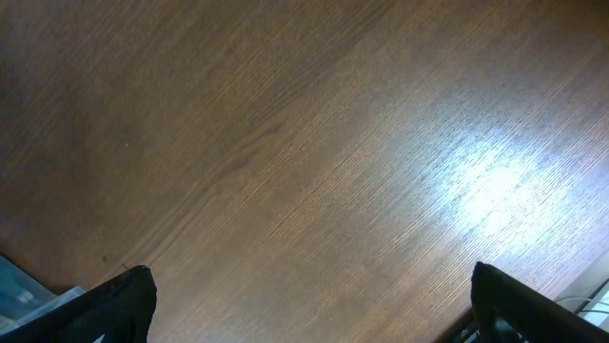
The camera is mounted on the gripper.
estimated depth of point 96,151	33 cm
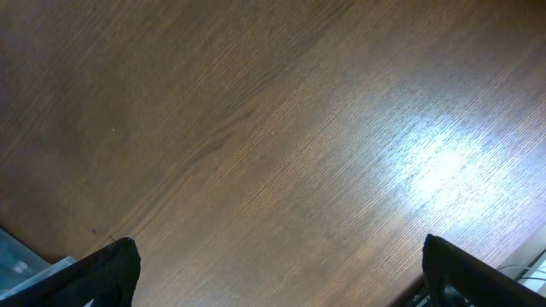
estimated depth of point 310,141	33 cm
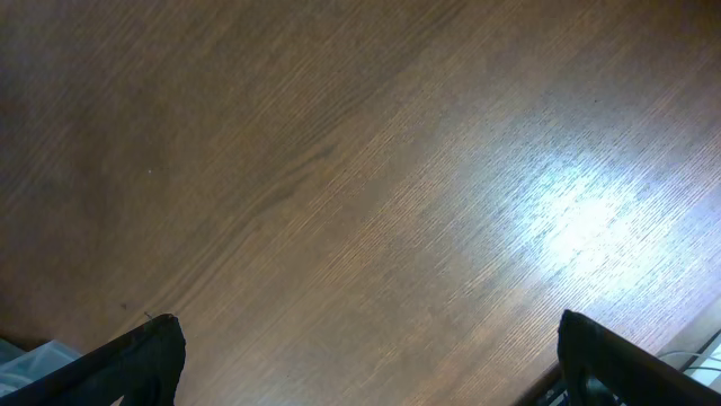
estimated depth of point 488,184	34 cm
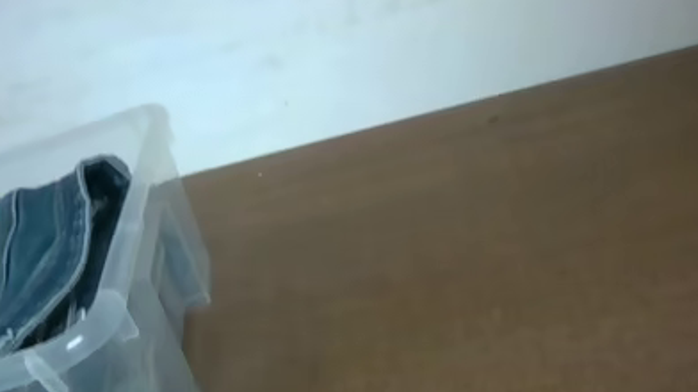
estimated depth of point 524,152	52 cm
